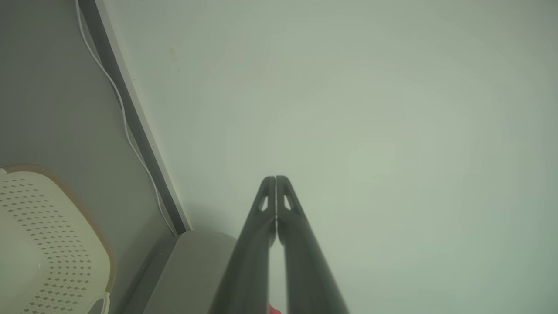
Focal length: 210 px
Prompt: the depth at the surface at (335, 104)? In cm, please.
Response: 64.1

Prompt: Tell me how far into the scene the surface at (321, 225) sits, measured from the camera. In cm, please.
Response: 90.1

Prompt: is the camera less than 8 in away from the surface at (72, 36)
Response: nope

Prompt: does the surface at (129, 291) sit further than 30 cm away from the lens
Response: yep

